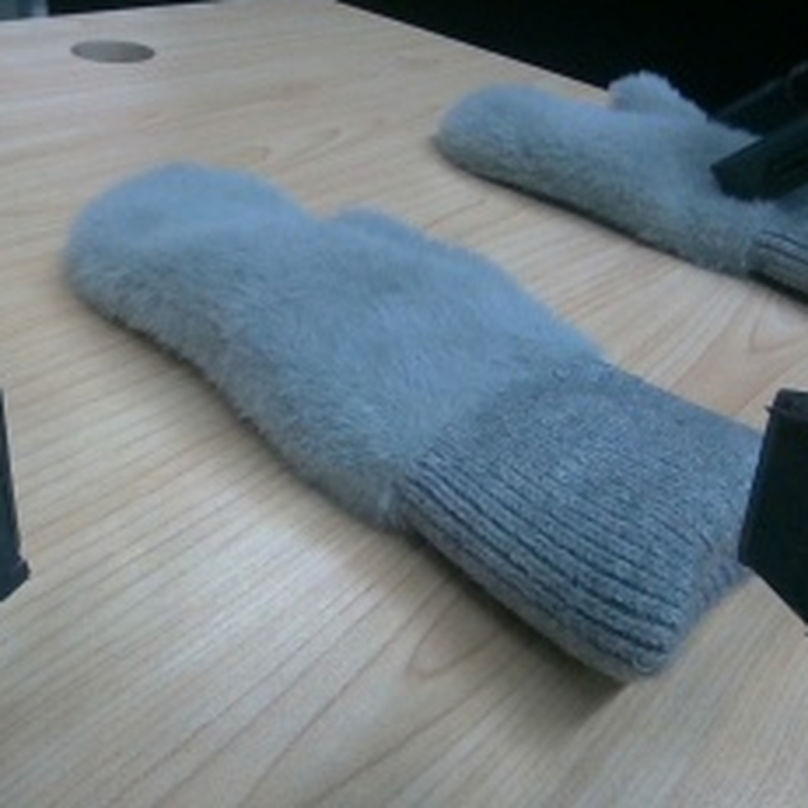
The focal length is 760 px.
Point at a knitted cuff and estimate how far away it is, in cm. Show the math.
Pixel: (578, 491)
Opposite edges: (488, 407), (720, 592)
Span in pixels = √((720 - 488)² + (592 - 407)²) = 297 px
Real span ≈ 6.0 cm
Distance from the camera = focal length · real span / span in pixels = 760 · 6.0 / 297 = 15.4 cm
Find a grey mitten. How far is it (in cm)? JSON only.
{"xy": [435, 400], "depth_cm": 18.1}
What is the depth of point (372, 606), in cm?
16.3
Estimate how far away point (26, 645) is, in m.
0.147
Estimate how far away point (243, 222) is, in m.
0.236
